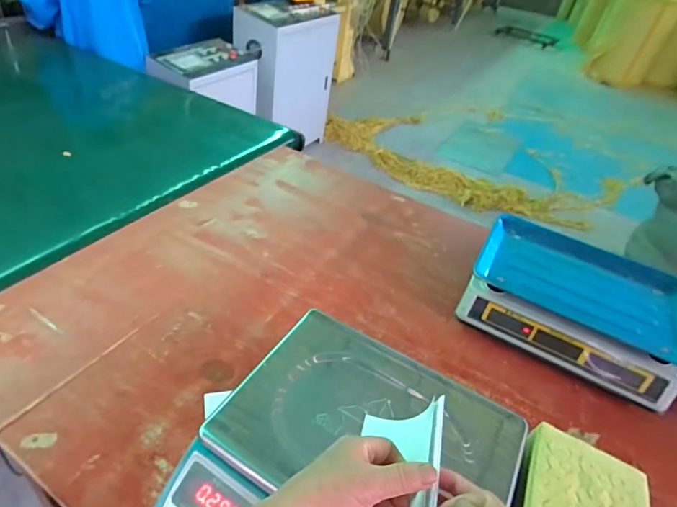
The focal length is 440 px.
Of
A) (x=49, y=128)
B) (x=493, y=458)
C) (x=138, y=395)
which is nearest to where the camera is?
(x=493, y=458)

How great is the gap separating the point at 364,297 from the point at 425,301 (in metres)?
0.112

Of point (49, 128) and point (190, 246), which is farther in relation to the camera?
point (49, 128)

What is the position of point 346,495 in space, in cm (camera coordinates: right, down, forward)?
(0.5, 18.4, 33.3)

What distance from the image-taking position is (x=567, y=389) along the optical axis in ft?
2.269

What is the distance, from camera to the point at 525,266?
0.780m

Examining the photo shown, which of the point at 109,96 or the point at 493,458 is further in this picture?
the point at 109,96

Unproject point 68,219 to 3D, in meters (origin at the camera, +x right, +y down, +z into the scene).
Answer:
(-0.566, -0.072, 0.881)

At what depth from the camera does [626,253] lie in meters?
2.275

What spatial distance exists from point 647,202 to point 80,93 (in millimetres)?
2557

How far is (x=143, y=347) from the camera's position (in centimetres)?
62.2

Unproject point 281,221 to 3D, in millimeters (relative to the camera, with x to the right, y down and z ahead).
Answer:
(-123, -69, 924)

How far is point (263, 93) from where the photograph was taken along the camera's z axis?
224.2 centimetres

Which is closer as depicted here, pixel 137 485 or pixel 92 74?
pixel 137 485

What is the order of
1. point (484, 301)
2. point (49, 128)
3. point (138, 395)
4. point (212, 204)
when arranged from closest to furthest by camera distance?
point (138, 395) → point (484, 301) → point (212, 204) → point (49, 128)

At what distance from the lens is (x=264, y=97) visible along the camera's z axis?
2244mm

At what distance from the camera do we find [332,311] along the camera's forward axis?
2.451ft

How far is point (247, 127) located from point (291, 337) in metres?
0.915

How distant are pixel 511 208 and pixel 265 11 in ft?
5.828

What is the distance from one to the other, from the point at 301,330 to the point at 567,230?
2.438m

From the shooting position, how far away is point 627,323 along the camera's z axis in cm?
69.5

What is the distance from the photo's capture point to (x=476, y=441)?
1.580ft

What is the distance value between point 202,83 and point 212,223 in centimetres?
128.9
